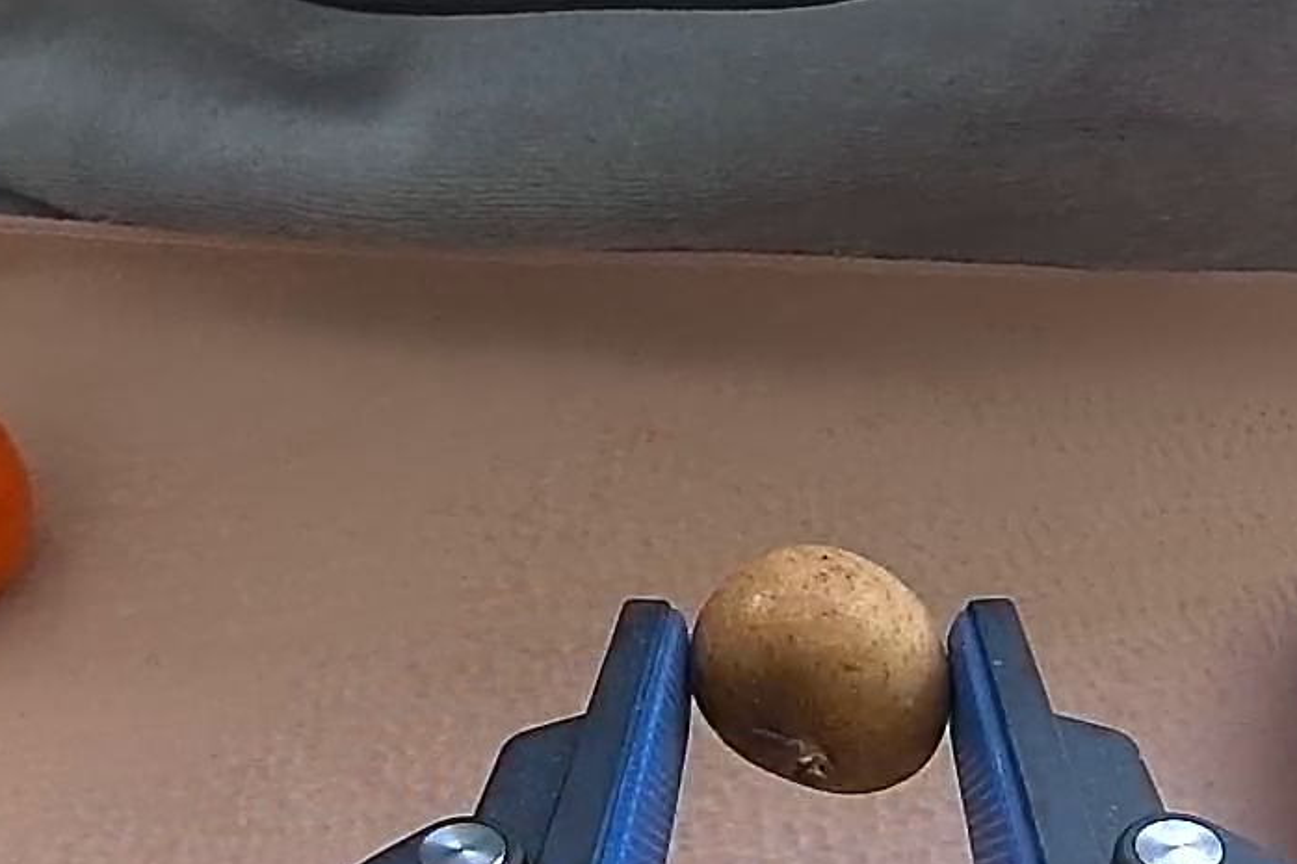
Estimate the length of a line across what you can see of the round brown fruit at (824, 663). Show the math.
Physical size: about 2.5 cm
Endpoints: (771, 771), (875, 564)
Apparent size = sqrt((875 - 771)^2 + (771 - 564)^2) = 232 px
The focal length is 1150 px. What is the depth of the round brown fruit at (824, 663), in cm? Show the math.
Depth = focal length * physical size / apparent size = 1150 * 2.5 / 232 = 12.4 cm
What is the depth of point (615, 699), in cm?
10.2
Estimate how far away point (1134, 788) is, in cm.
8.8
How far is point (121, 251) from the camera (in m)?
0.219
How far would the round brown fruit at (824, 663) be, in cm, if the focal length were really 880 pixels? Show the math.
Depth = focal length * physical size / apparent size = 880 * 2.5 / 232 = 9.5 cm
